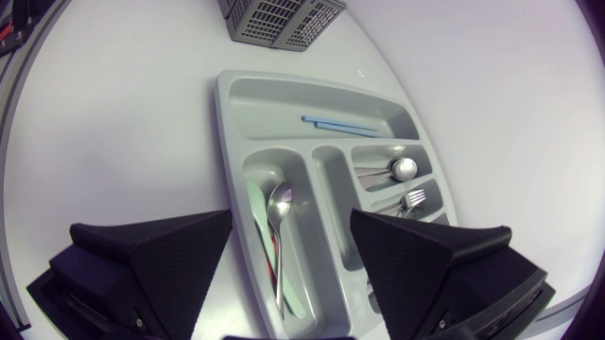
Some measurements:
- Please compare the surface at [221, 336] and the surface at [131, 89] and say which is nearer to the camera.
[A] the surface at [131, 89] [B] the surface at [221, 336]
- [B] the surface at [221, 336]
- What's the camera's distance to the grey divided plastic tray at [285, 94]?
[A] 391 millimeters [B] 247 millimeters
- [B] 247 millimeters
- If I drew a straight line from the grey divided plastic tray at [285, 94] to the surface at [246, 84], how long would it be?
[A] 110 millimeters [B] 53 millimeters [C] 226 millimeters [D] 26 millimeters
- [B] 53 millimeters
- I need to know which of the surface at [358, 279] and the surface at [363, 39] is farther from the camera.
[A] the surface at [363, 39] [B] the surface at [358, 279]
- [A] the surface at [363, 39]
- Relative to the camera, is the surface at [239, 270] farther off than the surface at [250, 121]?
[A] Yes [B] No
- [B] No
